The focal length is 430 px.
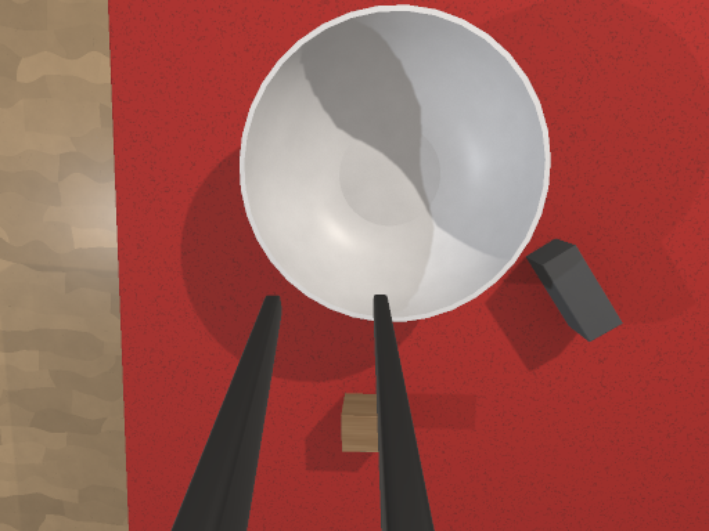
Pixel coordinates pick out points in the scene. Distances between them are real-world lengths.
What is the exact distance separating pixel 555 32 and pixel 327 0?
156 mm

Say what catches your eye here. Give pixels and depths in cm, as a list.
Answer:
- bowl [395, 162]: 30.8 cm
- block [359, 423]: 31.7 cm

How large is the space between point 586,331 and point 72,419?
4.284 ft

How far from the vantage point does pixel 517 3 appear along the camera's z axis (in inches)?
11.29

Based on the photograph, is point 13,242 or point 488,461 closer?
point 488,461

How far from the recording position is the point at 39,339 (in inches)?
43.63

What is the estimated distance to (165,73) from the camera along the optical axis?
1.016 feet

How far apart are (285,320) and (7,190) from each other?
107.0cm

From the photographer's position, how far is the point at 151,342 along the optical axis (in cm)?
35.2

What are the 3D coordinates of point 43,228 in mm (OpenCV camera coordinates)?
(-761, -90, 1049)

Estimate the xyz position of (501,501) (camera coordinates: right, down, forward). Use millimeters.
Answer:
(124, 199, 361)

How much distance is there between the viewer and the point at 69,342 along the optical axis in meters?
1.104

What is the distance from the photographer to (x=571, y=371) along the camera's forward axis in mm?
335

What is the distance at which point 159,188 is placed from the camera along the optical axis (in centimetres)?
32.6

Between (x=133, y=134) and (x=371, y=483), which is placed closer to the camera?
(x=133, y=134)

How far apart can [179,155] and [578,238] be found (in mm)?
302

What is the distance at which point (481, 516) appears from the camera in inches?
14.36

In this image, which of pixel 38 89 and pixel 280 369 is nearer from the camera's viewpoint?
pixel 280 369
